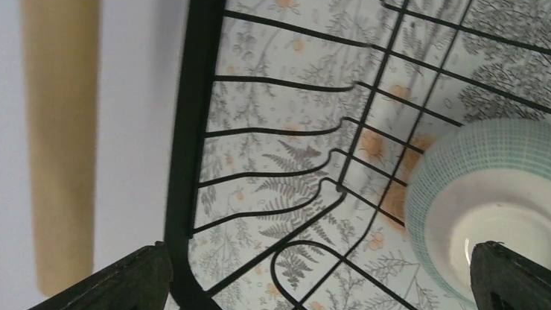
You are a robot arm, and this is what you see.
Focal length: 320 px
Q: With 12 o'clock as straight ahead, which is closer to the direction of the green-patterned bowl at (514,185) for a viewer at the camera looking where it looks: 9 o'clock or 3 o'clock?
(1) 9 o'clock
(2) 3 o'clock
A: 2
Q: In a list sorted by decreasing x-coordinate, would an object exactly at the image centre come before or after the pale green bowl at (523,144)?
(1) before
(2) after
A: 2
